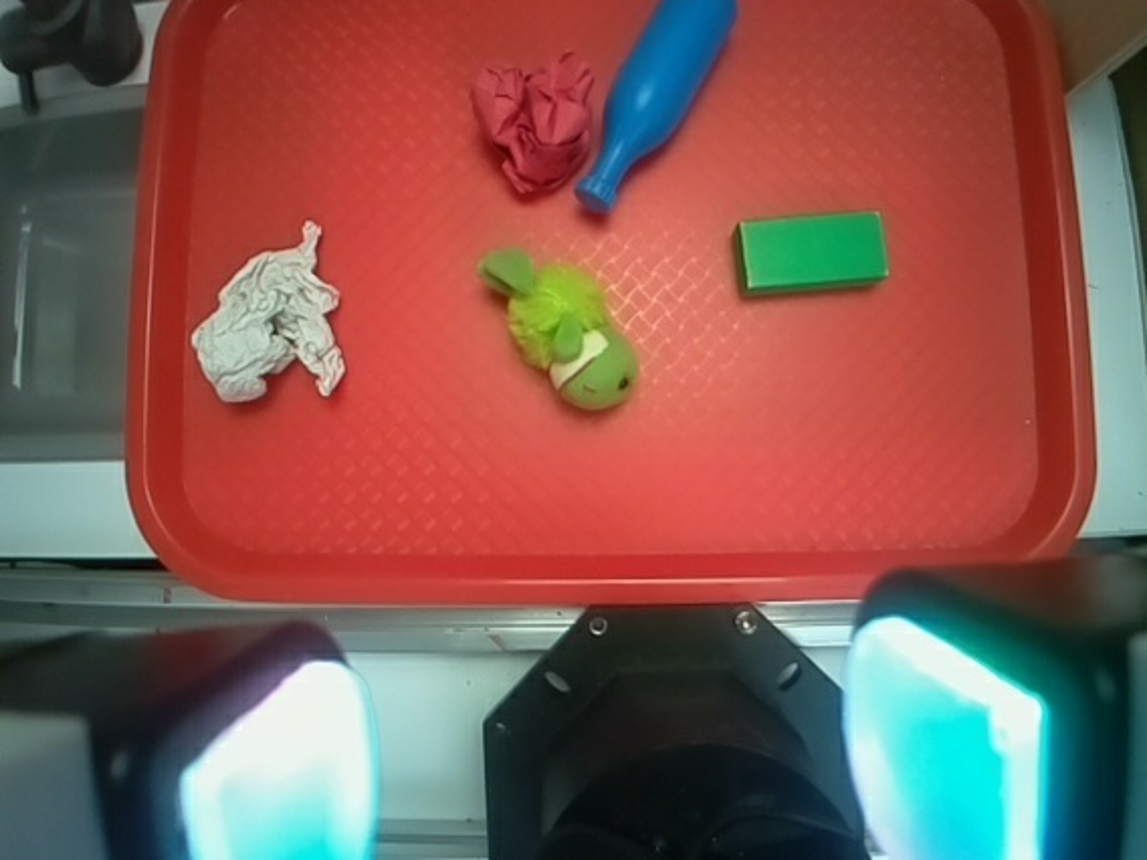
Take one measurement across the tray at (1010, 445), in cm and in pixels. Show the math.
Physical size ≈ 41.2 cm
Edges: (134, 271), (1079, 271)
Size in pixels = 1079 - 134 = 945 px
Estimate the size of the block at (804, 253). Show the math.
Physical size ≈ 6.1 cm
Edges: (742, 259), (884, 246)
Size in pixels = √((884 - 742)² + (259 - 246)²) = 143 px
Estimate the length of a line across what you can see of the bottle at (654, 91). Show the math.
Physical size ≈ 3.2 cm
Edges: (620, 73), (688, 110)
Size in pixels = √((688 - 620)² + (110 - 73)²) = 77 px
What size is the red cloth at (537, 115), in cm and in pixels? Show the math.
Physical size ≈ 4.9 cm
Edges: (528, 68), (553, 191)
Size in pixels = √((553 - 528)² + (191 - 68)²) = 126 px
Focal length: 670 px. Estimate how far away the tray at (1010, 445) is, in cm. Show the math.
Distance from the camera = focal length · physical size / size in pixels = 670 · 41.2 / 945 = 29.2 cm
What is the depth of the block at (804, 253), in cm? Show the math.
Distance from the camera = focal length · physical size / size in pixels = 670 · 6.1 / 143 = 28.6 cm
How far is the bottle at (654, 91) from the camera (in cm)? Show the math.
Distance from the camera = focal length · physical size / size in pixels = 670 · 3.2 / 77 = 27.8 cm
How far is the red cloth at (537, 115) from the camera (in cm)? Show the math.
Distance from the camera = focal length · physical size / size in pixels = 670 · 4.9 / 126 = 26.1 cm
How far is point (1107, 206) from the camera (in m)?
0.306
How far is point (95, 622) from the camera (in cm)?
28.3
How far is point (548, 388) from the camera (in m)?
0.286
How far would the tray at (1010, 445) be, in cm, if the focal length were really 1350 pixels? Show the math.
Distance from the camera = focal length · physical size / size in pixels = 1350 · 41.2 / 945 = 58.9 cm
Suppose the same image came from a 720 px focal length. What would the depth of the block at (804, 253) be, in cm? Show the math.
Distance from the camera = focal length · physical size / size in pixels = 720 · 6.1 / 143 = 30.7 cm
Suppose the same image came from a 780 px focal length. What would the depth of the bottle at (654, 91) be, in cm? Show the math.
Distance from the camera = focal length · physical size / size in pixels = 780 · 3.2 / 77 = 32.4 cm
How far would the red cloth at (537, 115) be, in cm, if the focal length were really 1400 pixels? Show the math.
Distance from the camera = focal length · physical size / size in pixels = 1400 · 4.9 / 126 = 54.4 cm
